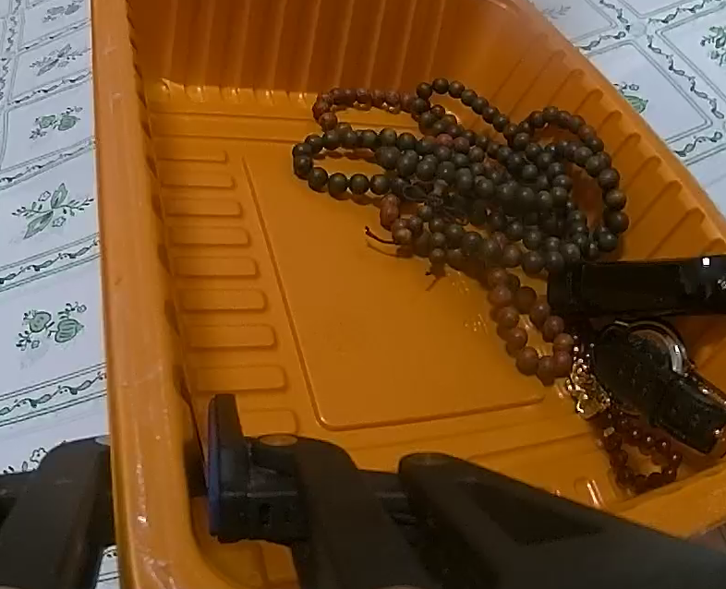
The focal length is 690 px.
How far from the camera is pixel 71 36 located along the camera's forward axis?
0.483 meters

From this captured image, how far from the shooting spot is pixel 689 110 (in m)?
0.306

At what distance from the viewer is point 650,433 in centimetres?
21.9

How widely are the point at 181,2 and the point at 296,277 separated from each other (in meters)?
0.130

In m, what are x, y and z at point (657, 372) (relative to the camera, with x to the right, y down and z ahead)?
(0.094, 0.025, 0.203)

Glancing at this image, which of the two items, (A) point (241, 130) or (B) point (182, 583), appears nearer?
(B) point (182, 583)

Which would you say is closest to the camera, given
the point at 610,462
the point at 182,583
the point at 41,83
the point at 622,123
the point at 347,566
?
the point at 347,566

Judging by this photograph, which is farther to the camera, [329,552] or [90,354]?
[90,354]

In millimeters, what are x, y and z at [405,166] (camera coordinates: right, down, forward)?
(17, -49, 265)

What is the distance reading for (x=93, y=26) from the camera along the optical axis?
190mm

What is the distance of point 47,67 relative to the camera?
1.508 feet

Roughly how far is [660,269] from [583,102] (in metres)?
0.100

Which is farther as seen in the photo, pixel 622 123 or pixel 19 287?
pixel 19 287

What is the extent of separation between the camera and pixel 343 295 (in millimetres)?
232

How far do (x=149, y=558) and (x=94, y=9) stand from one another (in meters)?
0.176

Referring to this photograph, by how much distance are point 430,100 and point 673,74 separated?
0.134 m

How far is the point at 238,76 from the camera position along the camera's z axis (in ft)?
0.957

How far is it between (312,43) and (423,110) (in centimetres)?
6.1

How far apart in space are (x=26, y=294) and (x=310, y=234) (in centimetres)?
17.9

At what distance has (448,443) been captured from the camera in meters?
0.209

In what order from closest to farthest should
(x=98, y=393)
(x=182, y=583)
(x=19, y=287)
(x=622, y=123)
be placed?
1. (x=182, y=583)
2. (x=622, y=123)
3. (x=98, y=393)
4. (x=19, y=287)

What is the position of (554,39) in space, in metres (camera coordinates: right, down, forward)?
(0.093, -0.113, 0.294)

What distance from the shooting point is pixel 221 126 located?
27.4 centimetres
